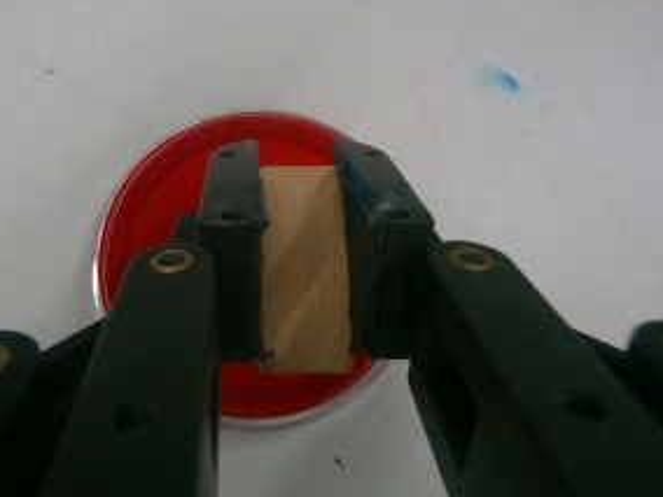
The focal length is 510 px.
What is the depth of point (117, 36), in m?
0.159
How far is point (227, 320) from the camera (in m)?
0.084
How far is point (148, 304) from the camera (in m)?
0.068
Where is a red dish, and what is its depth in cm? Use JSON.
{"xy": [159, 190], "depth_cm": 12.9}
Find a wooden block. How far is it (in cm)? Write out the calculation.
Location: (304, 246)
Edge pixels: (308, 166), (308, 372)
Apparent span = 372 - 166 = 206 px
True span ≈ 3.9 cm
Distance from the camera = focal length · true span / apparent span = 510 · 3.9 / 206 = 9.7 cm
